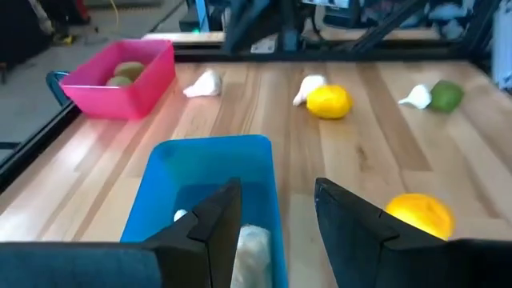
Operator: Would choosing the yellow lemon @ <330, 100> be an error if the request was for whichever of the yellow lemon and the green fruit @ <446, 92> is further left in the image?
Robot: no
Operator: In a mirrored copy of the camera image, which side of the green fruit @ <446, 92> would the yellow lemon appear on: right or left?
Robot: right
